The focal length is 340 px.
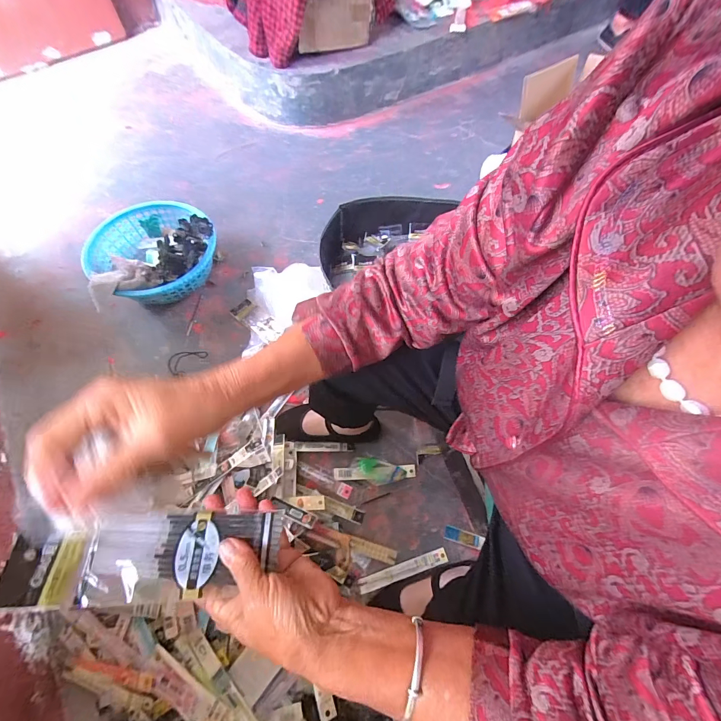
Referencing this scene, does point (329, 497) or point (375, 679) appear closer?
point (375, 679)

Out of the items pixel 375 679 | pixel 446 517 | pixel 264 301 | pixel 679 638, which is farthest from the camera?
pixel 264 301

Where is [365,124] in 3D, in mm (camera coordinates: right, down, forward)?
(21, -982, 1429)

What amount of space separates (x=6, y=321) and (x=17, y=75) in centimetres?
140.0

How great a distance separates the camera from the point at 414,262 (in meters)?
0.296

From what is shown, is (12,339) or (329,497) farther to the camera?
(12,339)

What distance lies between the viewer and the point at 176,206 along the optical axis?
99.7 cm

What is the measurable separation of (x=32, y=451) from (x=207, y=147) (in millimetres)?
1467

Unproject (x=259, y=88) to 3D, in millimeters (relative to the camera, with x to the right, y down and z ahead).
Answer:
(-382, -1034, 1305)

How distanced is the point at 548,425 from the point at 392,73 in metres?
1.650

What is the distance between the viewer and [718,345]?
144mm

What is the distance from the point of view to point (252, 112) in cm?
139.0

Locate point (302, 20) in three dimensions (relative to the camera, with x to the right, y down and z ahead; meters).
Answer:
(-0.195, -1.145, 1.158)

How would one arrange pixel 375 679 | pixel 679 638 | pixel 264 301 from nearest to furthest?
pixel 679 638 < pixel 375 679 < pixel 264 301

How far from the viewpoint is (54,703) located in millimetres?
567

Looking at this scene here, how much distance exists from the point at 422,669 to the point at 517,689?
61mm

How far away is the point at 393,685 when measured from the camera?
0.231 m

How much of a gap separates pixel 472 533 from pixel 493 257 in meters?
0.628

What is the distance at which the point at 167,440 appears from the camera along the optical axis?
0.213 metres

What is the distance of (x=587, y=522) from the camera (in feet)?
0.682

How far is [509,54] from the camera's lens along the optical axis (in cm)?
164.6

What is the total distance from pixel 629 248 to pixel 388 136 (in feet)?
4.861

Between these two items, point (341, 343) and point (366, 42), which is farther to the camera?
point (366, 42)
